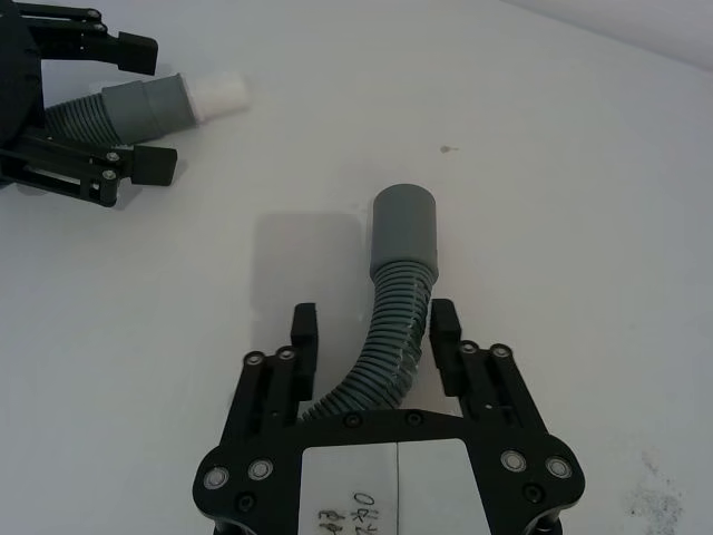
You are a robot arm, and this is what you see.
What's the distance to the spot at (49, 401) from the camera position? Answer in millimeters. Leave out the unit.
160
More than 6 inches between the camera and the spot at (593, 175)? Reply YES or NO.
YES.
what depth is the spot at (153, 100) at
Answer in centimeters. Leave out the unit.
20.2
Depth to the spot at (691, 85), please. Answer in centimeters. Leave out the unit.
26.6
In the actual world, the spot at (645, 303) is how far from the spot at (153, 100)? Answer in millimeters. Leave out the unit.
241
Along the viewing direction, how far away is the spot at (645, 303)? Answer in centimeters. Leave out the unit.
19.1
